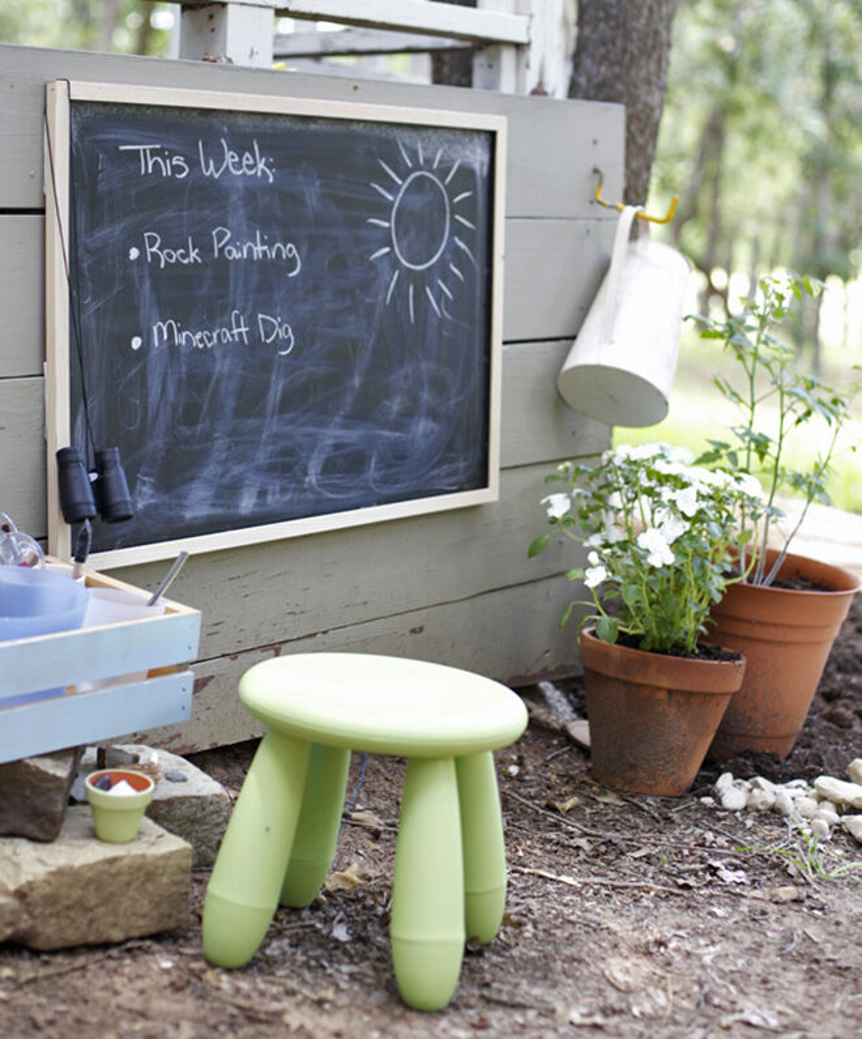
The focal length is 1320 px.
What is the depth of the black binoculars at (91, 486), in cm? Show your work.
Endpoints: (73, 447), (73, 525)
Physical size ≈ 14.8 cm
Apparent size = 525 - 447 = 78 px
Depth = focal length * physical size / apparent size = 1320 * 14.8 / 78 = 250.5 cm
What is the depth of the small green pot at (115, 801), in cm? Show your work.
Endpoints: (119, 768), (119, 844)
Physical size ≈ 12.5 cm
Apparent size = 844 - 768 = 76 px
Depth = focal length * physical size / apparent size = 1320 * 12.5 / 76 = 217.1 cm
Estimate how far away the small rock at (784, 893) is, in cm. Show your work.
Endpoints: (769, 895), (803, 892)
Physical size ≈ 7.2 cm
Apparent size = sqrt((803 - 769)^2 + (895 - 892)^2) = 34 px
Depth = focal length * physical size / apparent size = 1320 * 7.2 / 34 = 279.5 cm
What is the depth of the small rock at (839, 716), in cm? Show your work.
Endpoints: (826, 709), (854, 724)
Physical size ≈ 9.6 cm
Apparent size = sqrt((854 - 826)^2 + (724 - 709)^2) = 32 px
Depth = focal length * physical size / apparent size = 1320 * 9.6 / 32 = 396.0 cm
